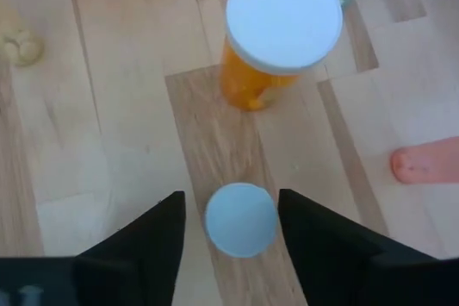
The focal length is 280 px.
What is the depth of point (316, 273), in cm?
7.7
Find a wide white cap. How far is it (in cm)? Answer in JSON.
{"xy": [283, 27], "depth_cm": 10.5}
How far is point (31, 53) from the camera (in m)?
0.162
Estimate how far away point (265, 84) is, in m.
0.121
